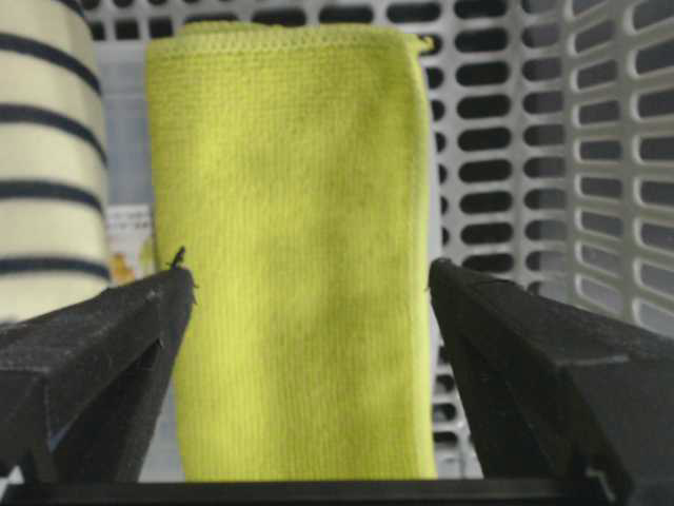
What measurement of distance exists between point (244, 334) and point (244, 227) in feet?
0.11

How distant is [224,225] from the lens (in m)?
0.21

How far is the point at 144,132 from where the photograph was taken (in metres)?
0.22

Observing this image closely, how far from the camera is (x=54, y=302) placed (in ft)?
0.60

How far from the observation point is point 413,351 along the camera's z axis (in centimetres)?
21.0

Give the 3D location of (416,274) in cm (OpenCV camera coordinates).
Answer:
(2.8, 0.8, 20.7)

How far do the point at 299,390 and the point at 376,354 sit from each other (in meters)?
0.03

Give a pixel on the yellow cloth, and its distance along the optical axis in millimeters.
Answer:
(295, 244), 210 millimeters

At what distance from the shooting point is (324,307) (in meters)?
0.21

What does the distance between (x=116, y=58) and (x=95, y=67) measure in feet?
0.04

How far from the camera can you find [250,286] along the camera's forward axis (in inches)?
8.23

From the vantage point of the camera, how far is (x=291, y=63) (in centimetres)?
20.2

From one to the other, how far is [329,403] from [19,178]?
0.11 m

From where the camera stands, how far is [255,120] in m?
0.20

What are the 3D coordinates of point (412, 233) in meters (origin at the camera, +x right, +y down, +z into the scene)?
(0.027, -0.005, 0.207)
